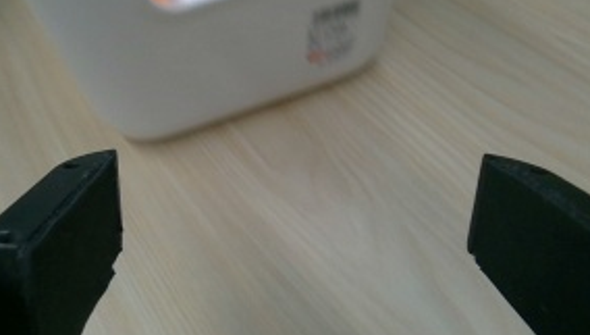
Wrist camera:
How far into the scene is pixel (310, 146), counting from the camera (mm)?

About 241 mm.

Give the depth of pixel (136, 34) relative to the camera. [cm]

About 17.3 cm.

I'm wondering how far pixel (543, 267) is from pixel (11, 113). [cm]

About 27.2 cm.

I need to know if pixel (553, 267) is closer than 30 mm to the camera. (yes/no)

No.

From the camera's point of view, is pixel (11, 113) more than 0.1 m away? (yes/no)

Yes.

